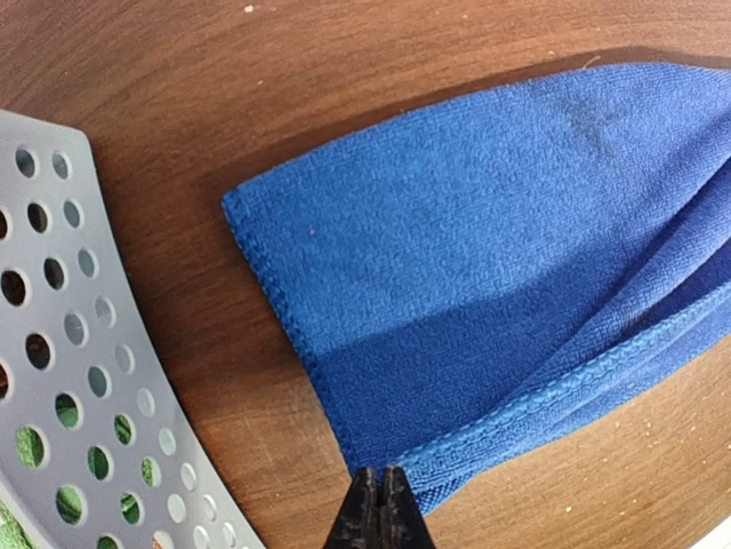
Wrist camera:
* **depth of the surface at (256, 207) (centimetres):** 11
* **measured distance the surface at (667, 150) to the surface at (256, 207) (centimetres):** 15
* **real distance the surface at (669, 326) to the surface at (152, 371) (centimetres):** 19
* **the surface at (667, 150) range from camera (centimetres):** 11
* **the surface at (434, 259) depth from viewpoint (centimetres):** 12
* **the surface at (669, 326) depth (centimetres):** 12
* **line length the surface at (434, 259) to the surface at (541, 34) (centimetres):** 9
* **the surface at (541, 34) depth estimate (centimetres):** 11
